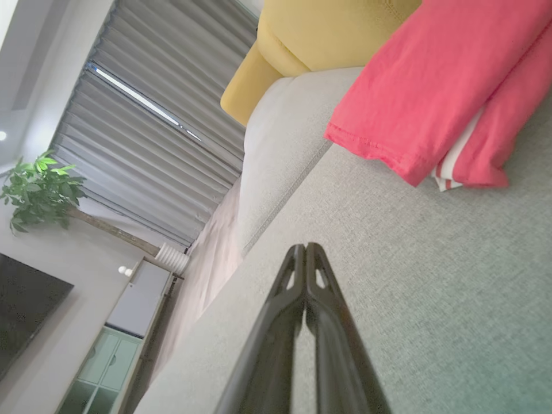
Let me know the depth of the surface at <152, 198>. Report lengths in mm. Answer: 3963
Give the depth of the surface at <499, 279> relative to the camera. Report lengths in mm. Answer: 126
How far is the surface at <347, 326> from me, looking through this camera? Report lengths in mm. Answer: 64
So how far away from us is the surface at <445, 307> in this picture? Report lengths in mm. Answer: 140
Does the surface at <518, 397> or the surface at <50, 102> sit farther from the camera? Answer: surface at <50, 102>
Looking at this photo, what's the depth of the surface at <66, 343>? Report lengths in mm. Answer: 2251
